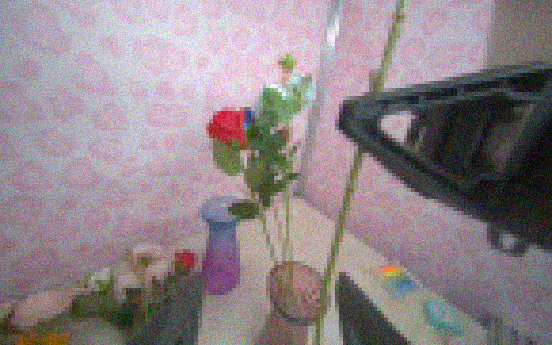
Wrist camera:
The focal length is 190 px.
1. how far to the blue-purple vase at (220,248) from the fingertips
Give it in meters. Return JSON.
{"result_m": 0.381}
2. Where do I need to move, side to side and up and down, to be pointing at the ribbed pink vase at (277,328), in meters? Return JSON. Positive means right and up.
{"right_m": 0.017, "up_m": -0.263}
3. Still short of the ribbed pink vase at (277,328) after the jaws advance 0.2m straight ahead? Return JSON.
{"result": false}
